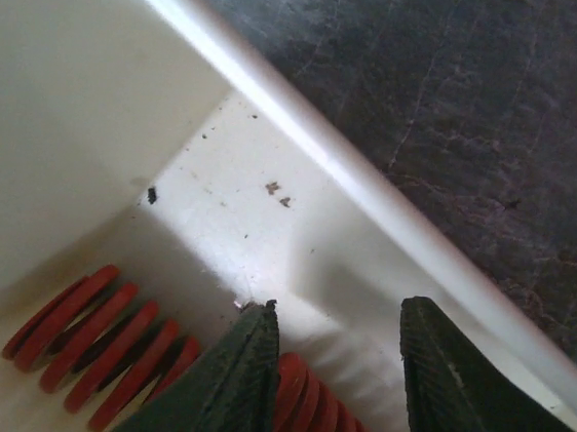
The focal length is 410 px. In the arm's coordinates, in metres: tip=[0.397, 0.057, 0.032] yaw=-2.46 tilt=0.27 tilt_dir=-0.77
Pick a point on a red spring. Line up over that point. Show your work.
Red spring: at (306, 406)
Where the gripper would land: (327, 292)
Gap right in the picture ≈ -0.005 m
Gap up in the picture ≈ -0.025 m
Picture right, in the arm's axes = (cos(yaw), sin(yaw)) = (cos(-2.46), sin(-2.46)) = (-0.777, -0.630)
Picture up, in the arm's axes = (-sin(yaw), cos(yaw)) = (0.630, -0.777)
Move = gap right * picture right + gap up * picture up = -0.005 * (-0.777, -0.630) + (-0.025) * (0.630, -0.777) = (-0.012, 0.023) m
New position = tip + move = (0.397, 0.057) + (-0.012, 0.023) = (0.385, 0.080) m
Length of the move = sqrt((-0.012)^2 + 0.023^2) = 0.026 m
Lined up before moving (within 0.02 m)? 0.026 >= 0.02, so no
